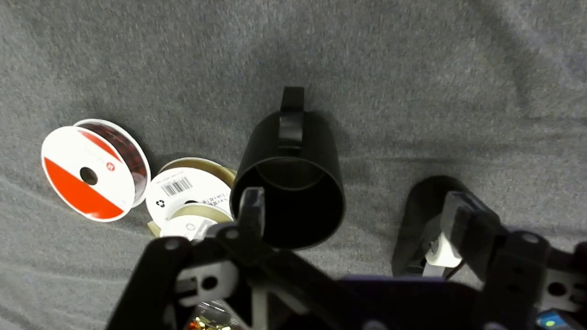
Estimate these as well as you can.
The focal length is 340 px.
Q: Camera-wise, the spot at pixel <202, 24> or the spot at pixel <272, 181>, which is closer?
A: spot at pixel <202, 24>
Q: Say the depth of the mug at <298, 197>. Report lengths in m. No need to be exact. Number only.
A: 0.32
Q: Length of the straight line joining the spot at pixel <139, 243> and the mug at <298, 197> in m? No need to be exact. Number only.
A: 0.22
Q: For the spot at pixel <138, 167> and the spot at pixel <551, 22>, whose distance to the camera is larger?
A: spot at pixel <138, 167>
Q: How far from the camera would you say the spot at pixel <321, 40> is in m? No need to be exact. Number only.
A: 0.28
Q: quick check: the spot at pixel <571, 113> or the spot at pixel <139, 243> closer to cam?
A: spot at pixel <571, 113>
